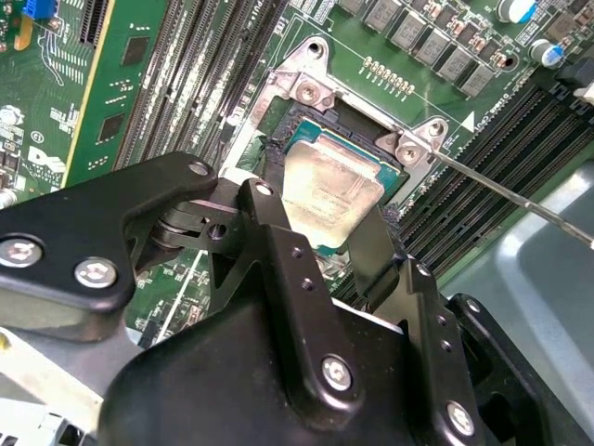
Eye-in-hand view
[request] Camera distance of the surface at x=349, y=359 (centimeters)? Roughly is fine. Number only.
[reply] 7
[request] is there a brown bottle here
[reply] no
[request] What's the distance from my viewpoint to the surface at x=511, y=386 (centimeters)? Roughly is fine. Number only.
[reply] 9
